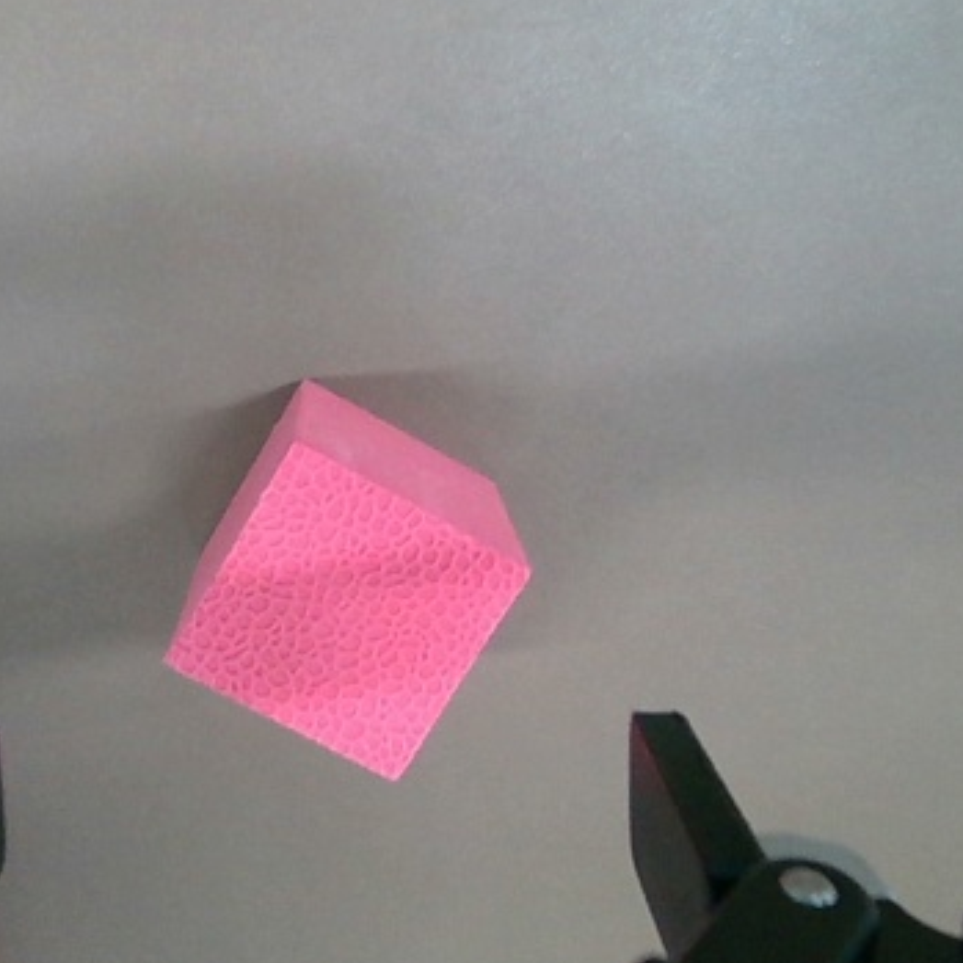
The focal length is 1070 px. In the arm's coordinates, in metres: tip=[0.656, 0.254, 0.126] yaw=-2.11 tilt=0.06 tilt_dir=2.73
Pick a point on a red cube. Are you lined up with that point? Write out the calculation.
Red cube: at (349, 613)
Where the gripper would land: (331, 567)
Error right in the image ~ 0.003 m
Error up in the image ~ -0.011 m
Image right, in the arm's axes = (cos(yaw), sin(yaw)) = (cos(-2.11), sin(-2.11)) = (-0.513, -0.858)
Image up, in the arm's axes = (-sin(yaw), cos(yaw)) = (0.858, -0.513)
Move = error right * image right + error up * image up = 0.003 * (-0.513, -0.858) + (-0.011) * (0.858, -0.513) = (-0.011, 0.003) m
New position = tip + move = (0.656, 0.254) + (-0.011, 0.003) = (0.645, 0.257) m
Distance to move = sqrt((-0.011)**2 + 0.003**2) = 0.011 m
Lined up (within 0.02 m)? 0.011 < 0.02, so yes
